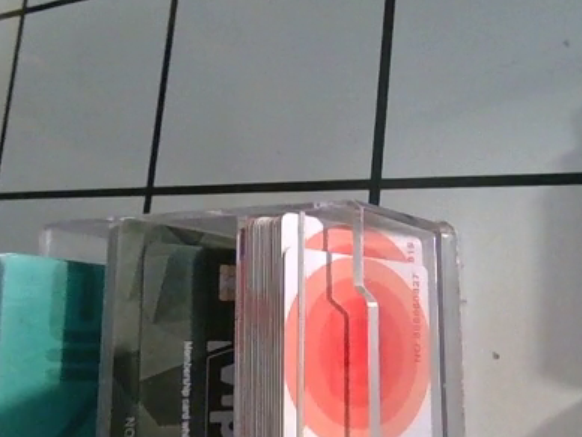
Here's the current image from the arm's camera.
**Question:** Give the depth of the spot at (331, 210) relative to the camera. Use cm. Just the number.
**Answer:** 16.2

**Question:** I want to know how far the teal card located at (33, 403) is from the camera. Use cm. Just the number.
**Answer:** 16.3

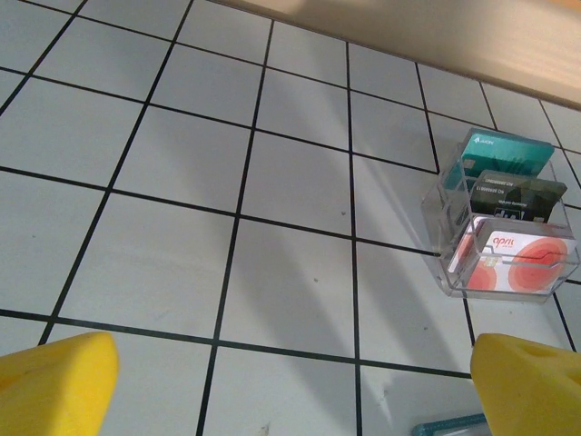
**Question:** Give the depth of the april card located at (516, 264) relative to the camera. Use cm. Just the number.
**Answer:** 28.5

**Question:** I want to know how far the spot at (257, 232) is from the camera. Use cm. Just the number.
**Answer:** 28.5

